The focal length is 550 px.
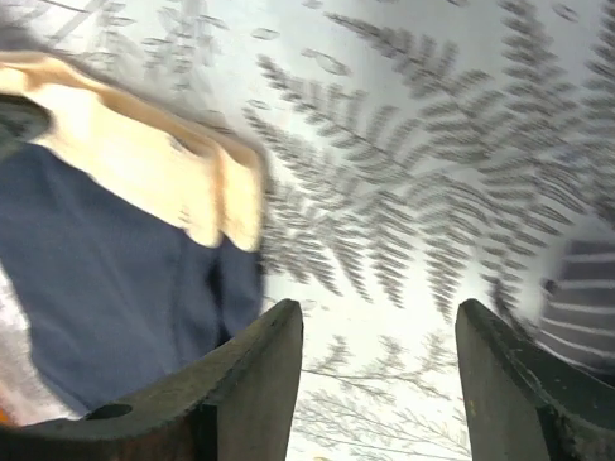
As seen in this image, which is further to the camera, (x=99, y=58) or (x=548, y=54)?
(x=99, y=58)

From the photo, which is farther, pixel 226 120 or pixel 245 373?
pixel 226 120

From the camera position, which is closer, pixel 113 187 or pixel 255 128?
pixel 255 128

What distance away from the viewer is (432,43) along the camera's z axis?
13.3cm

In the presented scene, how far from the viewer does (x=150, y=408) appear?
0.078 metres

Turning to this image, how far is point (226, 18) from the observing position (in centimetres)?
16.5

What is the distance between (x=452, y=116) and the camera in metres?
0.140

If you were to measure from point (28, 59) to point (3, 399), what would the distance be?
17.17 inches

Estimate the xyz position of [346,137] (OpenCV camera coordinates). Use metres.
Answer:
(0.012, -0.028, 0.163)

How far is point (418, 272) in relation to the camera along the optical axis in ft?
0.574

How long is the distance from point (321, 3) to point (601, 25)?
7.0 centimetres

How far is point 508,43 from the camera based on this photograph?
0.123 meters

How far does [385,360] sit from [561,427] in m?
0.149

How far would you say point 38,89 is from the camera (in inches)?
8.57

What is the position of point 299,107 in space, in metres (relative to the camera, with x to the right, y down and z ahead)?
(-0.002, -0.037, 0.167)

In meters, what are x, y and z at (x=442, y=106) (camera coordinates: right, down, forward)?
(0.036, -0.032, 0.140)

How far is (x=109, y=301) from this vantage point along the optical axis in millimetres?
280

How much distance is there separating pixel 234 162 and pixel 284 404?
0.094m

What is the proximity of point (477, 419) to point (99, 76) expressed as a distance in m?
0.178

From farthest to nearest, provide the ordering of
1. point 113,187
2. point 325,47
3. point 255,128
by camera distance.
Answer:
point 113,187 > point 255,128 > point 325,47

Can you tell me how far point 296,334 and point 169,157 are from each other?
0.303 ft

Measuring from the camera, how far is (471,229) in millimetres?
154

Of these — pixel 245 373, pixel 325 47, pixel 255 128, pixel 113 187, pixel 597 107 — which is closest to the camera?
pixel 245 373
